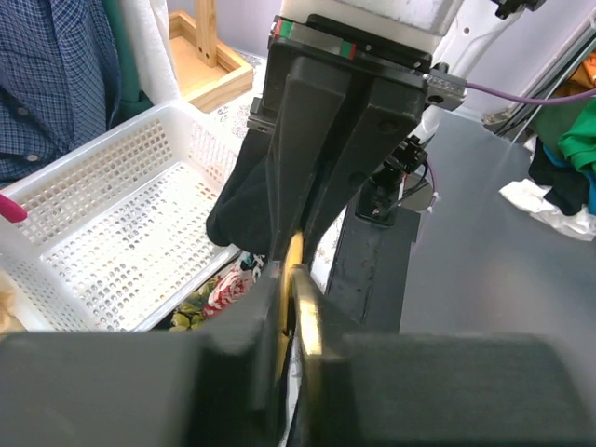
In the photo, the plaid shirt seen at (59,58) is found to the left of the gripper.
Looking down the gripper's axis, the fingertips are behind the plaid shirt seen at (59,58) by 33.8 centimetres.
